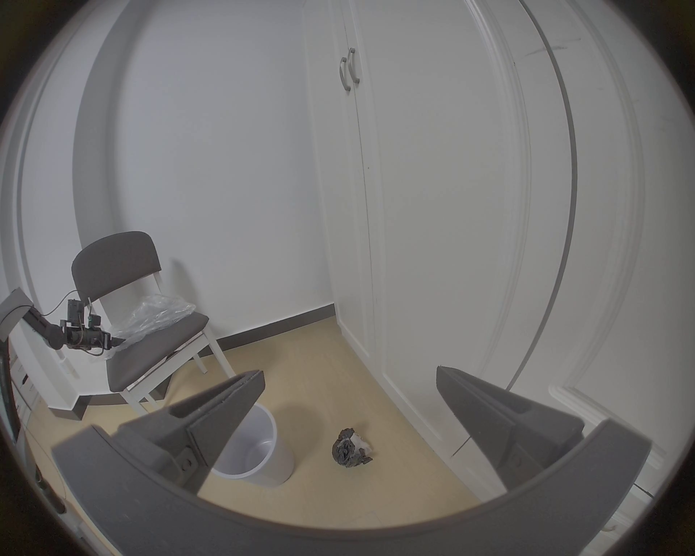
The camera sees the surface at (466,241) at a depth of 23.4 cm.
The camera sees the surface at (428,336) at a depth of 36.2 cm.
The camera sees the surface at (397,401) at a depth of 58.9 cm.
The camera sees the surface at (511,351) at a depth of 19.3 cm.
The camera sees the surface at (322,315) at a depth of 119.8 cm.
